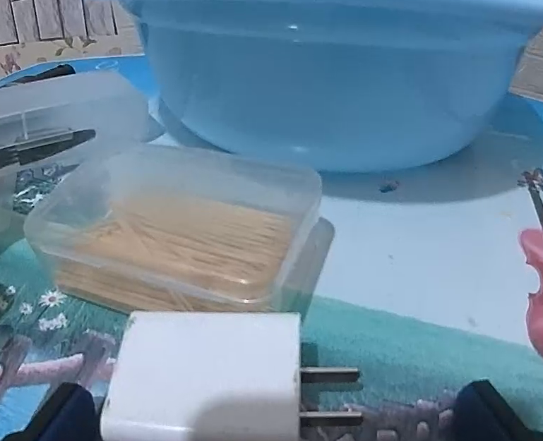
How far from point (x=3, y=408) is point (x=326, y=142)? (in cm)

15.2 cm

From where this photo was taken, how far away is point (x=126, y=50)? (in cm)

84.2 cm

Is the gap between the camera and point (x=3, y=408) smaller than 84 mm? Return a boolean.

false

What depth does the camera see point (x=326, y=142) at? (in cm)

17.1 cm

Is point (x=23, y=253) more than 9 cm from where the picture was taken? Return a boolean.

true

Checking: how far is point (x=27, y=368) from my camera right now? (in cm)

12.0 cm

